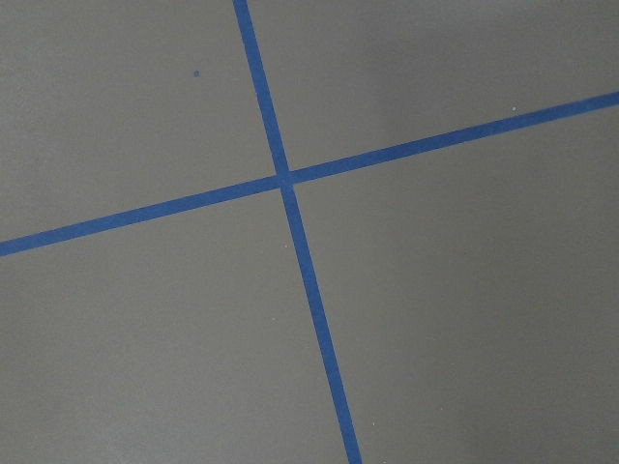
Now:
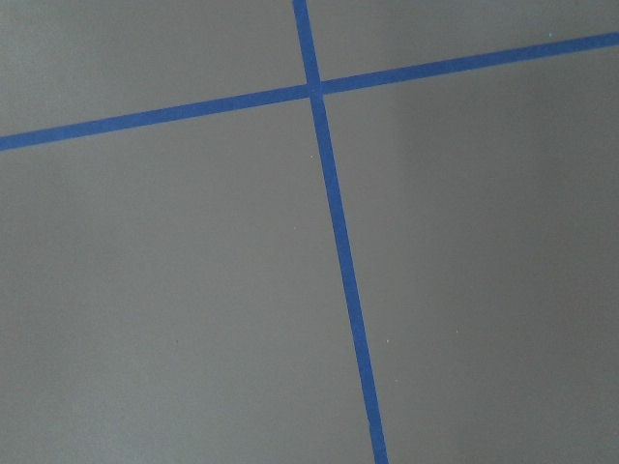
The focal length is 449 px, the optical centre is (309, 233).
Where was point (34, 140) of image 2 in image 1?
[6, 250]
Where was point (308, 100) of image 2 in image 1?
[278, 190]
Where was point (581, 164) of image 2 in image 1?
[553, 233]
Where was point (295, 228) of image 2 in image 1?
[274, 318]
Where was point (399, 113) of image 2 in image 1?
[370, 197]
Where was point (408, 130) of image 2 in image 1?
[380, 212]
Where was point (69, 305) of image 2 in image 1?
[52, 412]
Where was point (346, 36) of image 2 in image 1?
[312, 125]
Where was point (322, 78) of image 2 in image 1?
[291, 168]
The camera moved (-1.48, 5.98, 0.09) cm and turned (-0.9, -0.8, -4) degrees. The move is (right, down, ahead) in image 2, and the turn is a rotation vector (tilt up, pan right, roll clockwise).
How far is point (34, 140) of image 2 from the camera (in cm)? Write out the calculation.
Same point in image 1: (6, 250)
Lens distortion: small
With the camera's turn undone = (6, 250) rotated by (0.9, 0.8, 4) degrees = (15, 222)
Parallax in y = 222 - 140 = 82 px
Pixels from centre = 222 - 233 = -11 px
Depth = (focal length * move down - pixels from centre * move ahead) / parallax = (449 * 5.98 - (-11) * 0.09) / 82 = (2685.02 - (-0.99)) / 82 = 2686.01 / 82 = 32.8 cm
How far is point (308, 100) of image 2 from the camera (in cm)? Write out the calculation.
Same point in image 1: (278, 190)
Lens distortion: small
With the camera's turn undone = (278, 190) rotated by (0.9, 0.8, 4) degrees = (288, 181)
Parallax in y = 181 - 100 = 81 px
Pixels from centre = 181 - 233 = -52 px
Depth = (focal length * move down - pixels from centre * move ahead) / parallax = (449 * 5.98 - (-52) * 0.09) / 81 = (2685.02 - (-4.68)) / 81 = 2689.7 / 81 = 33.2 cm
